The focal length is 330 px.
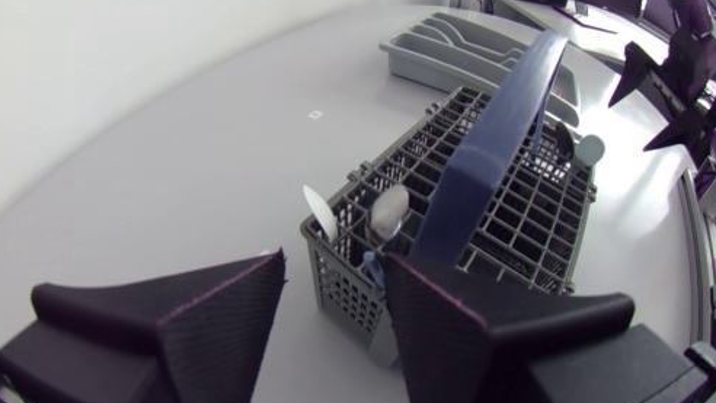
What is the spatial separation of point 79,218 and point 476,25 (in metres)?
0.804

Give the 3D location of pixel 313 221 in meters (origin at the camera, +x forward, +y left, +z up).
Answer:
(0.183, 0.025, -0.012)

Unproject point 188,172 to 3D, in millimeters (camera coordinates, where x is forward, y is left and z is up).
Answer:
(363, 206, 33)

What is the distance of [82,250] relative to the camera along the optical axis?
274mm

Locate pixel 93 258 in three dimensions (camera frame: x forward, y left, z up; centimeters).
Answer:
(27.2, 28.5, -7.0)

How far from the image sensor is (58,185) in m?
0.331

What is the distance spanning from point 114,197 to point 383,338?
0.355 metres

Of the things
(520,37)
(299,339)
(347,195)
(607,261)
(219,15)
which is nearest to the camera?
(347,195)

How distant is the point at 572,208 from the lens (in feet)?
0.664

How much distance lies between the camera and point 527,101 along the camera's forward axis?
103 mm

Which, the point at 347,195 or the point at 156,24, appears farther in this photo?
the point at 156,24

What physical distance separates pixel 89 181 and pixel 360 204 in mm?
392

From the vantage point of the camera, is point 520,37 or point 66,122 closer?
point 66,122

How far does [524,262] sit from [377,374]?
0.469 feet

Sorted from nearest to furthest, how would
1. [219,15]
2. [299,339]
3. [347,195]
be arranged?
[347,195], [299,339], [219,15]

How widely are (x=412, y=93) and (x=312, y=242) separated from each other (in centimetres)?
38.6

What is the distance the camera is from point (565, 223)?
0.186 meters

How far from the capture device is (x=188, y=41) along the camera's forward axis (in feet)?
1.583

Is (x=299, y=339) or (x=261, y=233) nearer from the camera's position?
(x=299, y=339)

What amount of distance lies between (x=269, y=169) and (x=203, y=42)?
0.343 meters

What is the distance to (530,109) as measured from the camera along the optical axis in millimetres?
100

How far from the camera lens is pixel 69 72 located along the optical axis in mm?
318

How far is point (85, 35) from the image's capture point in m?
0.311
